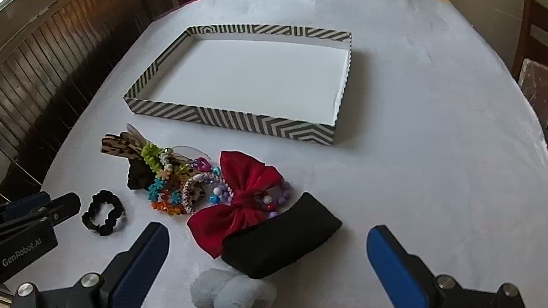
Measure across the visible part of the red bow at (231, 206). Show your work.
Physical size ≈ 10.7 cm
Opposite edges: (209, 254), (255, 159)
Size in pixels = √((255 - 209)² + (254 - 159)²) = 106 px
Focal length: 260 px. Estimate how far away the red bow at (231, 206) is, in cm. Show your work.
Distance from the camera = focal length · physical size / size in pixels = 260 · 10.7 / 106 = 26.2 cm
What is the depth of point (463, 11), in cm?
62.5
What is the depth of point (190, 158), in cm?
32.5
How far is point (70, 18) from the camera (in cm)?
42.7
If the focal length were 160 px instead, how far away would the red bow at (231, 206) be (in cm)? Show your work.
Distance from the camera = focal length · physical size / size in pixels = 160 · 10.7 / 106 = 16.2 cm
